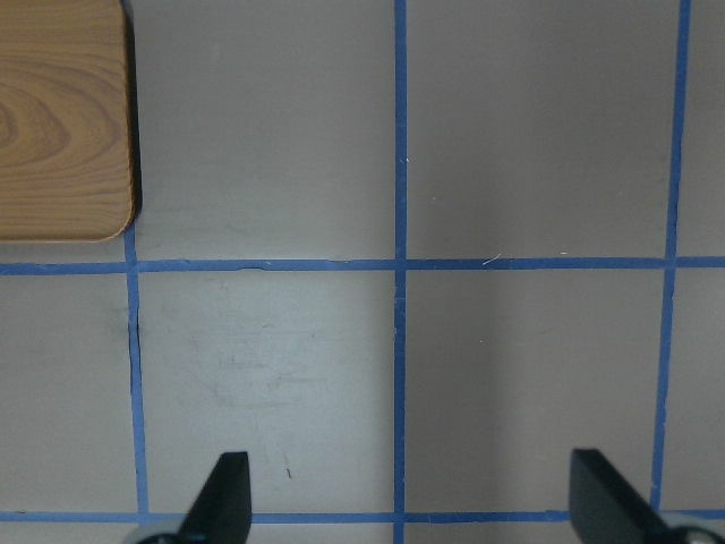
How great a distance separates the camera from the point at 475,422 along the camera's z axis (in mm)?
483

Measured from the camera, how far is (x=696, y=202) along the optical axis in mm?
462

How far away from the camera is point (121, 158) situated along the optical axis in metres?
0.46

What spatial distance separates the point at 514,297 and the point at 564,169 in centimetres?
12.1

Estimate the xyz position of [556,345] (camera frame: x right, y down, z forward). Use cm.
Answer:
(17.2, 6.7, 47.6)

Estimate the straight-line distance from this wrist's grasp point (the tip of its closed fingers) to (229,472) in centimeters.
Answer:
5.5

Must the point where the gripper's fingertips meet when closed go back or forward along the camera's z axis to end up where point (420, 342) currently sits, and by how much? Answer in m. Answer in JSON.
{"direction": "forward", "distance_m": 0.316}

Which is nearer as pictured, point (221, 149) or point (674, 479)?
point (221, 149)

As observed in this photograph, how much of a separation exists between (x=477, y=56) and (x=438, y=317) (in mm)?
230

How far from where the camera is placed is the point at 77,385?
1.577 ft

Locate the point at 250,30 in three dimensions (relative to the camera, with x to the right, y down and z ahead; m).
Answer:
(-0.100, -0.206, 0.448)

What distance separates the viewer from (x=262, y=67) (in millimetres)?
452

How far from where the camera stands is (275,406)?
0.48 meters

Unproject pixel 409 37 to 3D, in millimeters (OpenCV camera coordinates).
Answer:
(36, -200, 449)

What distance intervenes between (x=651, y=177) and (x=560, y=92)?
0.363 ft

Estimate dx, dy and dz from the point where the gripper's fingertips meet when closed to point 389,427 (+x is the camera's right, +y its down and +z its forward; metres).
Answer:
(0.008, 0.086, 0.324)

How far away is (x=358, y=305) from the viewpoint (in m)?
0.47

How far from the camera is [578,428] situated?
484 millimetres

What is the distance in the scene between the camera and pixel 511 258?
0.47 m

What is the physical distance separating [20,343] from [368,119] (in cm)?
37.5

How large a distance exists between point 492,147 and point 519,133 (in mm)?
27

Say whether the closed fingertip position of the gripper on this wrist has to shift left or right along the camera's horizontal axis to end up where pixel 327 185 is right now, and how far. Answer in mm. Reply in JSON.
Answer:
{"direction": "left", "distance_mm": 47}

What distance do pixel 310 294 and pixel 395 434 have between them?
15.2cm
